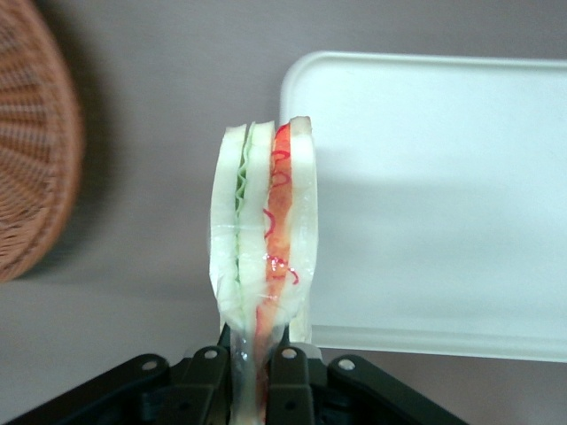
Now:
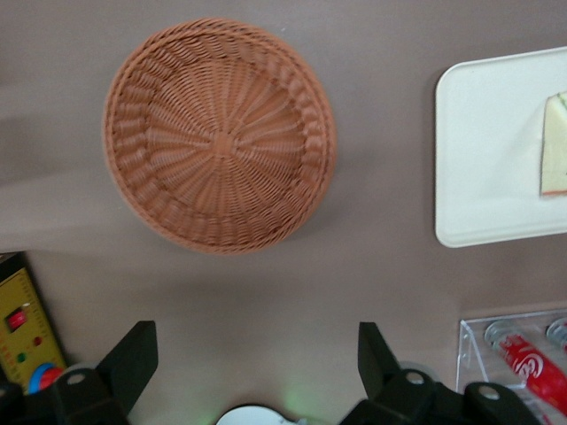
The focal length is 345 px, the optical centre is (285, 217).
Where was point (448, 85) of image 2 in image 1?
[307, 88]
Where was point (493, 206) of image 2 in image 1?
[371, 295]
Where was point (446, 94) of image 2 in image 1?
[303, 102]
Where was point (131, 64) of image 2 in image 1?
out of view
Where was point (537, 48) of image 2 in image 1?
[455, 55]
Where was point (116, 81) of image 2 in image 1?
out of view
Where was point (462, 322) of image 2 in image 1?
out of view
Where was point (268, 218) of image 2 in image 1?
out of view
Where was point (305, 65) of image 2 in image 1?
out of view
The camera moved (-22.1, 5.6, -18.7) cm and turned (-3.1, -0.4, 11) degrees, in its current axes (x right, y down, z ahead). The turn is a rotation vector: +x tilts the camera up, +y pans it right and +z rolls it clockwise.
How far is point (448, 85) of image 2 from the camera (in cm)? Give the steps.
In image 1: (307, 88)
Lens distortion: small
Corrected for the turn = (307, 88) rotated by (3.1, 0.4, -11) degrees = (283, 64)
Disparity in x = 283 - 448 = -165 px
Pixels from centre = 283 - 285 = -2 px
Depth = (focal length * move right - pixels from centre * move ahead) / disparity = (345 * (-22.1) - (-2) * (-18.7)) / (-165) = (-7624.5 - 37.4) / (-165) = -7661.9 / (-165) = 46.4 cm
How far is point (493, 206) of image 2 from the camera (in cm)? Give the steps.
In image 1: (371, 295)
Lens distortion: small
Corrected for the turn = (371, 295) rotated by (3.1, 0.4, -11) degrees = (384, 258)
Disparity in x = 384 - 493 = -109 px
Pixels from centre = 384 - 285 = 99 px
Depth = (focal length * move right - pixels from centre * move ahead) / disparity = (345 * (-22.1) - 99 * (-18.7)) / (-109) = (-7624.5 - (-1851.3)) / (-109) = -5773.2 / (-109) = 53.0 cm
